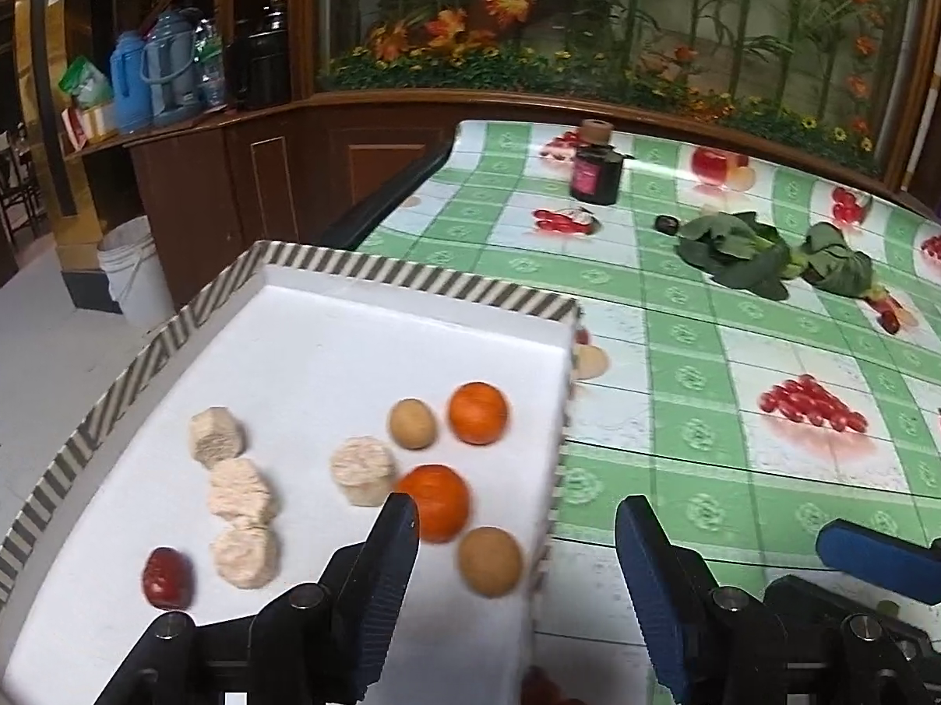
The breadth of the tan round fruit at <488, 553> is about 25 mm.
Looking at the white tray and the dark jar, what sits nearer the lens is the white tray.
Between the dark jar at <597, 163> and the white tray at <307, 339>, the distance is 363 mm.
